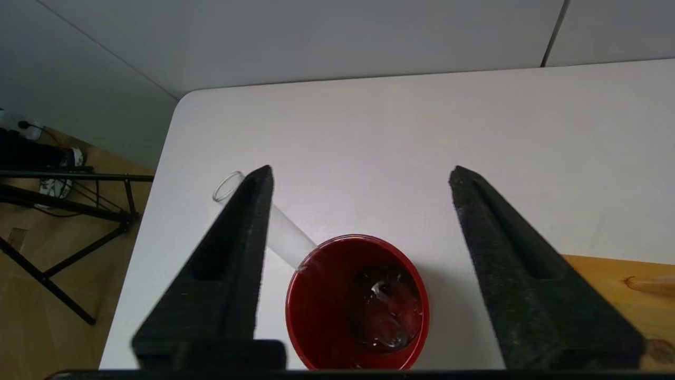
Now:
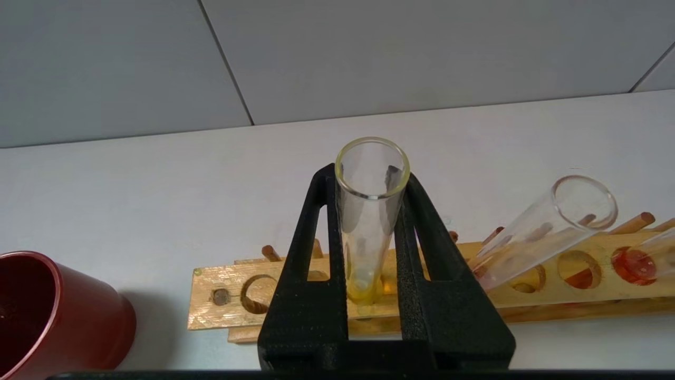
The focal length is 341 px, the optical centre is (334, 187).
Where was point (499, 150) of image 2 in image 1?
out of view
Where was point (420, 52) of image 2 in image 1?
out of view
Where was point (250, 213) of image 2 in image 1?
[545, 188]
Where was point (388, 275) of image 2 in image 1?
out of view
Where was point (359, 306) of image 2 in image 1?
out of view
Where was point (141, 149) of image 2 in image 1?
[387, 93]
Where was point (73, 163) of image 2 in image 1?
[313, 107]
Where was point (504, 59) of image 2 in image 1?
out of view
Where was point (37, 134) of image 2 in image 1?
[277, 74]
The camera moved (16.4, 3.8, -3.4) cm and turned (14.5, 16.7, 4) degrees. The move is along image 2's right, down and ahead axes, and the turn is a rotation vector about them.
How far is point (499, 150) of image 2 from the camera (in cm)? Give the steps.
Match in image 1: out of view, so can't triangulate
Depth by eye ≈ 33.5 cm
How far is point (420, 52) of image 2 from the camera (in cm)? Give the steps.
Match in image 1: out of view, so can't triangulate
Depth by eye ≈ 30.1 cm
